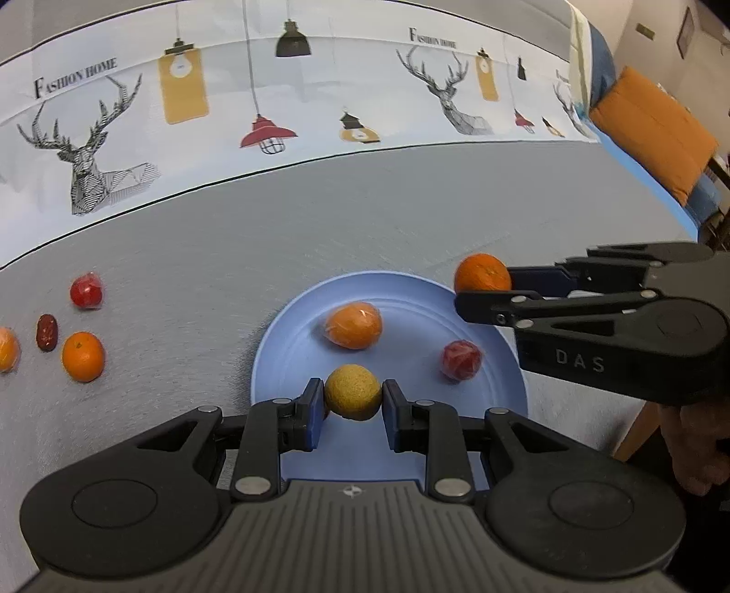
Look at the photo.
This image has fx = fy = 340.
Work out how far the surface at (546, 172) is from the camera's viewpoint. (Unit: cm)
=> It's roughly 54.4 cm from the lens.
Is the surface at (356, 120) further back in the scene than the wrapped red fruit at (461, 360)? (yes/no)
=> Yes
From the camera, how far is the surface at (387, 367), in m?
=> Estimated at 0.254 m.
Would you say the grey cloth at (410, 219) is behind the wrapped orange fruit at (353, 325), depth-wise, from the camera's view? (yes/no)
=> Yes
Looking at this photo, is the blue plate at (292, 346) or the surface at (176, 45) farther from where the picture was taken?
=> The more distant is the surface at (176, 45).
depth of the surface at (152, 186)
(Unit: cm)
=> It's about 33.7 cm away.
